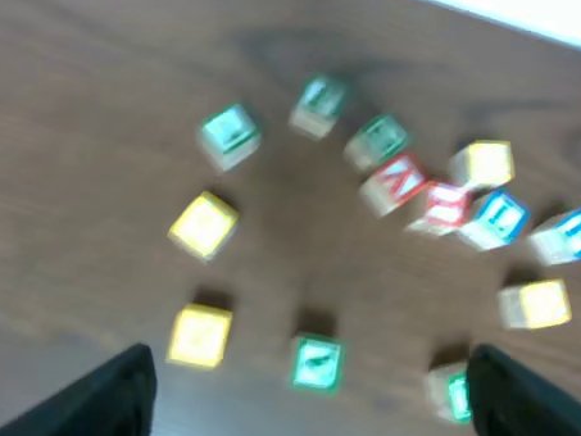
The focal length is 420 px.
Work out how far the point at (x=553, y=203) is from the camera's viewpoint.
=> The estimated depth of the point at (x=553, y=203) from the camera is 34.1 centimeters.
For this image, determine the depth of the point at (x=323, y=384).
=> The distance between the lens and the point at (x=323, y=384) is 26.1 centimeters.
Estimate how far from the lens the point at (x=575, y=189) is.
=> The range from the camera to the point at (x=575, y=189) is 34.6 centimeters.
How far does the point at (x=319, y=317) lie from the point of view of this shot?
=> The point at (x=319, y=317) has a depth from the camera of 29.9 centimeters.
